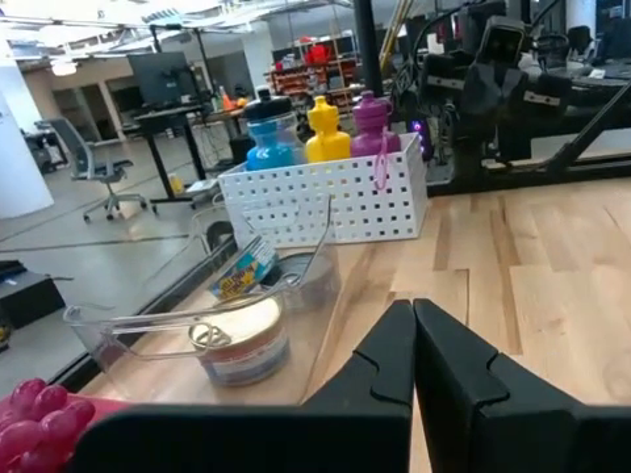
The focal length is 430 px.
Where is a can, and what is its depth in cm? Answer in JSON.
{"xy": [241, 337], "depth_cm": 35.4}
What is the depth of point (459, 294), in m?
0.442
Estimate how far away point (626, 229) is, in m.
0.512
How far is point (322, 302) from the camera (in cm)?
47.6
